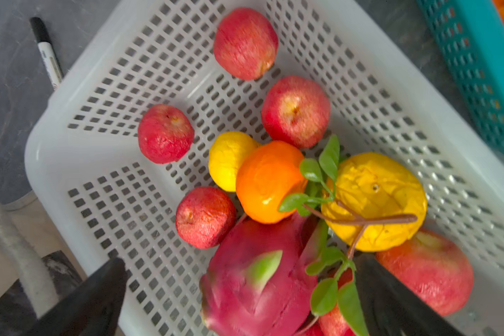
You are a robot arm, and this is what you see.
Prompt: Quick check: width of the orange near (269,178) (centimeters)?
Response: 4.4 centimeters

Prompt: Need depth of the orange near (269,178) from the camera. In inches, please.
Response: 6.7 inches

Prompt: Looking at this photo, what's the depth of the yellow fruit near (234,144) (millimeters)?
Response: 208 millimeters

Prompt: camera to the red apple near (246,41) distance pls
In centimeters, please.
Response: 19.2 centimeters

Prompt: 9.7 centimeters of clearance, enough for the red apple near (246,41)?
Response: yes

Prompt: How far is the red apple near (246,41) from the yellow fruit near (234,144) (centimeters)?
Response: 8.1 centimeters

